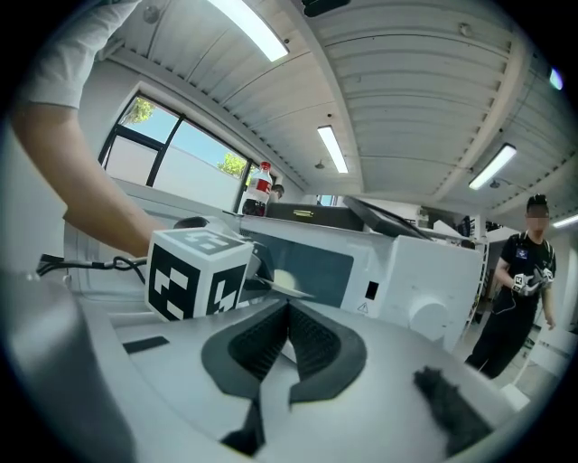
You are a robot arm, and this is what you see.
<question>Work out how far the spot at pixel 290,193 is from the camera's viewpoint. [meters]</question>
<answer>3.78 m</answer>
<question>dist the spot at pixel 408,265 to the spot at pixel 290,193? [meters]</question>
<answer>3.85 m</answer>
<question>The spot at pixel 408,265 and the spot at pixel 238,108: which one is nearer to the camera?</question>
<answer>the spot at pixel 408,265</answer>
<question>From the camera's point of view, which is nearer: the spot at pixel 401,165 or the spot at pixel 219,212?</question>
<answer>the spot at pixel 219,212</answer>
